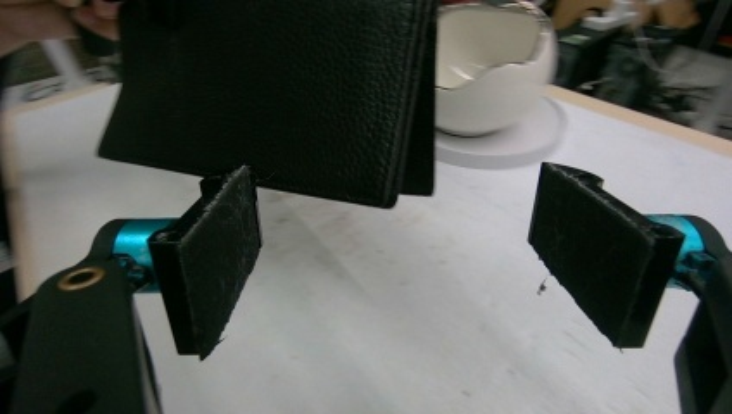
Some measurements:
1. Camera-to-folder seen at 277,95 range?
~5.8in.
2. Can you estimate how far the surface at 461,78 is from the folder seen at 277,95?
~11.2in.
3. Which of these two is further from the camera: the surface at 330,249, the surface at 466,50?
The surface at 466,50.
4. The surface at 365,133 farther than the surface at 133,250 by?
~2.2in.
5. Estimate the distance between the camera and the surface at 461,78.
~15.0in.
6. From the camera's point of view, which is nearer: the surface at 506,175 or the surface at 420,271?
The surface at 420,271.
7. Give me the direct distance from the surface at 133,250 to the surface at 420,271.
~7.7in.
